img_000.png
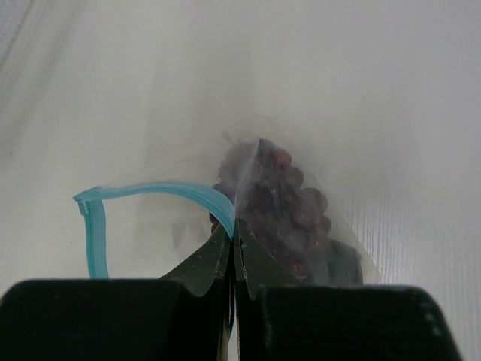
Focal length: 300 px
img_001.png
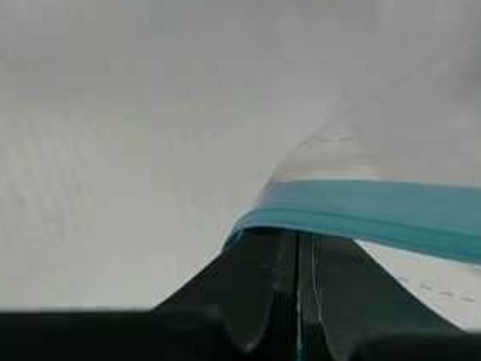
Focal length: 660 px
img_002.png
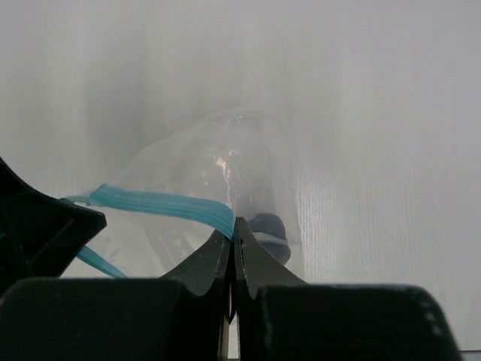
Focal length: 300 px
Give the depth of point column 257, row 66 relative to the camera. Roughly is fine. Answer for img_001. 21 cm
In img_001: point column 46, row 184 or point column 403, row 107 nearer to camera point column 46, row 184
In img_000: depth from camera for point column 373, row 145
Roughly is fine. 28 cm
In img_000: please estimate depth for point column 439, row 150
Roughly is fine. 27 cm
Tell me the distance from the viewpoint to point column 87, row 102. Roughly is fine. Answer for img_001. 20 cm
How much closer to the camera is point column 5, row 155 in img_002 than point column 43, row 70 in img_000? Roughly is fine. 5 cm
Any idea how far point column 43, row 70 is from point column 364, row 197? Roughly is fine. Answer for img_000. 41 cm
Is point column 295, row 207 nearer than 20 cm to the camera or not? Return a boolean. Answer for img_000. false
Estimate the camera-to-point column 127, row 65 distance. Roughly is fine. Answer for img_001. 20 cm
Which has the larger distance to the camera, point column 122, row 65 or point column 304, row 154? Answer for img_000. point column 122, row 65
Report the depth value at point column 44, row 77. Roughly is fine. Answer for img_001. 19 cm
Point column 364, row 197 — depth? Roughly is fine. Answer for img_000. 28 cm
